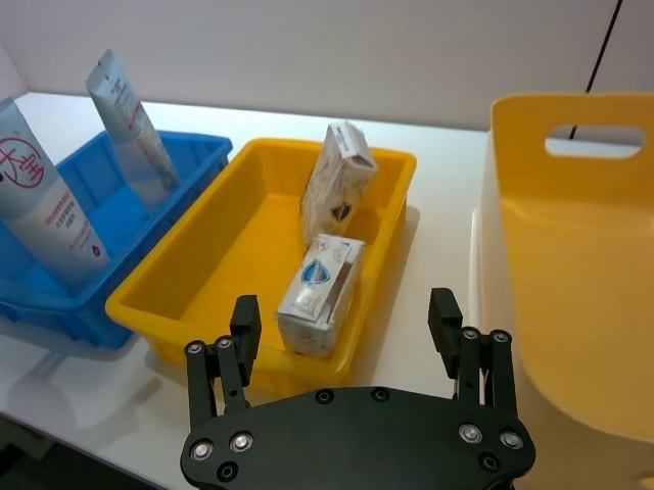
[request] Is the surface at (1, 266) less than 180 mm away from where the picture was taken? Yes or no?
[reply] No.
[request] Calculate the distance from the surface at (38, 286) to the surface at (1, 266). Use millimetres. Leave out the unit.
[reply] 36
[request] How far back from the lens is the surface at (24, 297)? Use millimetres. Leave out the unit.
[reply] 294
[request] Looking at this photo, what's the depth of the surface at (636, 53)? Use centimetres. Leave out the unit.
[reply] 42.0
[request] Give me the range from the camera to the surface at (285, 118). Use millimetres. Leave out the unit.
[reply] 594
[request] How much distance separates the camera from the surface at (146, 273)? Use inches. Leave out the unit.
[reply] 11.9
